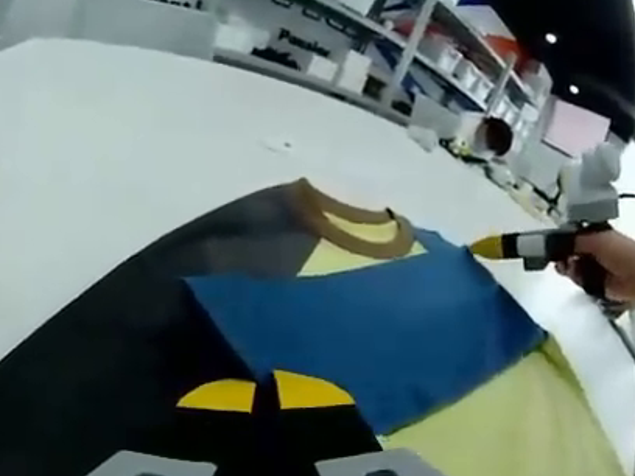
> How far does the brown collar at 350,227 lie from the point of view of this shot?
10.6 inches
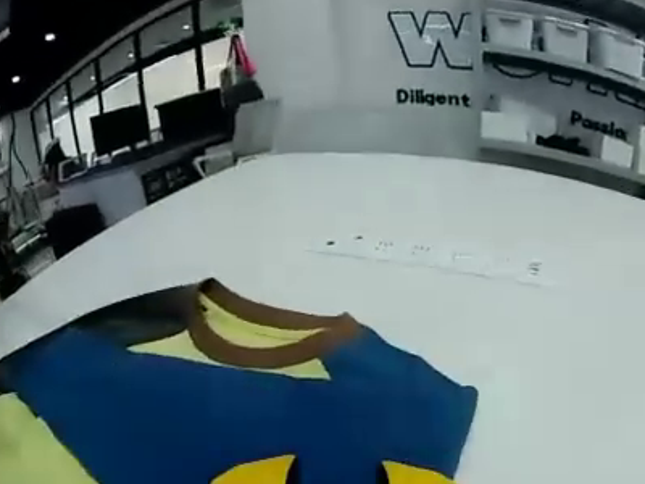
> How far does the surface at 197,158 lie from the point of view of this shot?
86.2 inches
